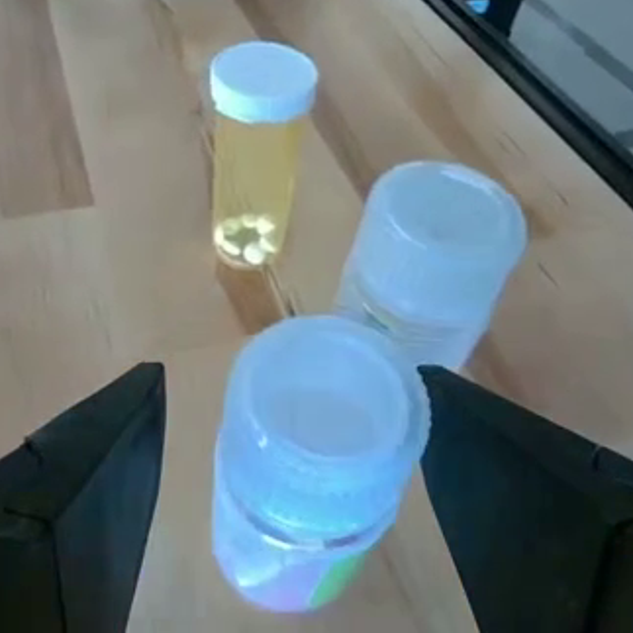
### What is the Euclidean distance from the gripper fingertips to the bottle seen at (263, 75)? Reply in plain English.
The straight-line distance between the gripper tips and the bottle seen at (263, 75) is 8.3 centimetres.

